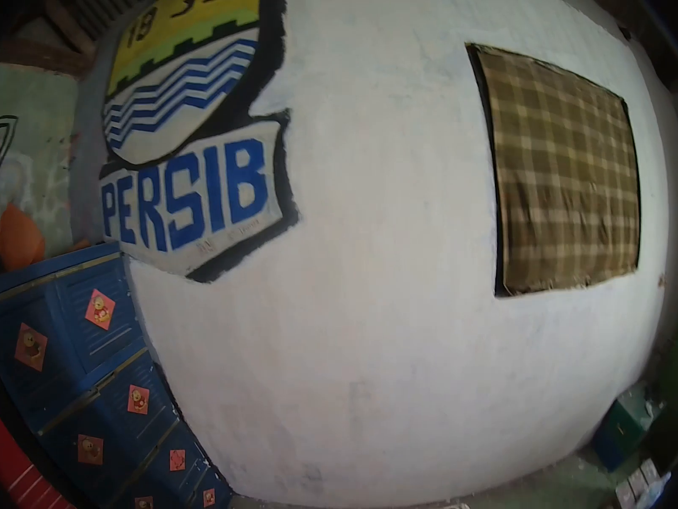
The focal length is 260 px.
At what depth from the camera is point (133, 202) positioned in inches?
29.46

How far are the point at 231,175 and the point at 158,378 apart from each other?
895 mm

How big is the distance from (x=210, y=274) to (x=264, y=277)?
0.189m

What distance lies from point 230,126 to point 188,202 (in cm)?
27.0

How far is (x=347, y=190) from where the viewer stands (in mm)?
667

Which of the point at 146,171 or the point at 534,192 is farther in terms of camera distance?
the point at 146,171

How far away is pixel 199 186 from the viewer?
700mm

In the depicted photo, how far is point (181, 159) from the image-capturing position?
27.50 inches

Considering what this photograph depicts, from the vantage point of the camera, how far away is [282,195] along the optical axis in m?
0.684

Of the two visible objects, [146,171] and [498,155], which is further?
[146,171]

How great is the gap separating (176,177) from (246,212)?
29.8cm

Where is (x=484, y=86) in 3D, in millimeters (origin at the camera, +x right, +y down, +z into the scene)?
(427, -491, 556)

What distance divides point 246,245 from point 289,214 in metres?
0.157

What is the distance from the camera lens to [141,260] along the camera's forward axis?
77.7 cm

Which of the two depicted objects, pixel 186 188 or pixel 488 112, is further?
pixel 186 188

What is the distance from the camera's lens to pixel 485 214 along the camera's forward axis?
2.092 feet

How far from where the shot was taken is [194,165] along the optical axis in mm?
692

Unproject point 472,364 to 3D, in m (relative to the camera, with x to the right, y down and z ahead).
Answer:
(0.446, 0.360, 0.733)

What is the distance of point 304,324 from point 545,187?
2.833 ft

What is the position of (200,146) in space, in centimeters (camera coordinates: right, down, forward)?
(-42.8, -33.9, 68.0)

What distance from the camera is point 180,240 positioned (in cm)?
74.4
